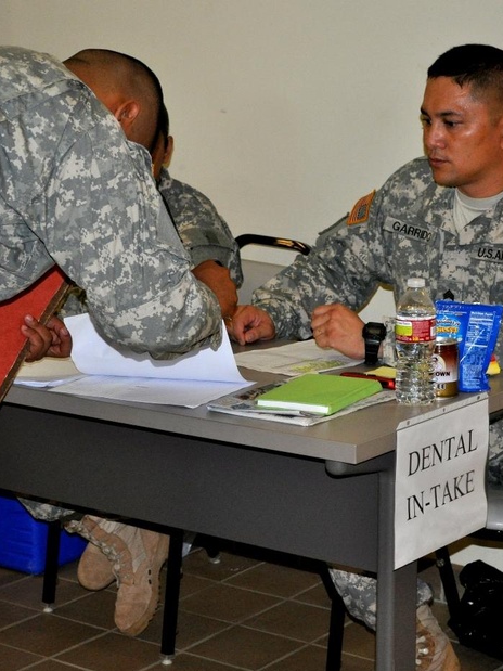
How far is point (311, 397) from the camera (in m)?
2.037
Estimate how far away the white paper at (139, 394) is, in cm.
217.2
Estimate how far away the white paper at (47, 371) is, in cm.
234.8
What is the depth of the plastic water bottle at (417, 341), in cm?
207.4
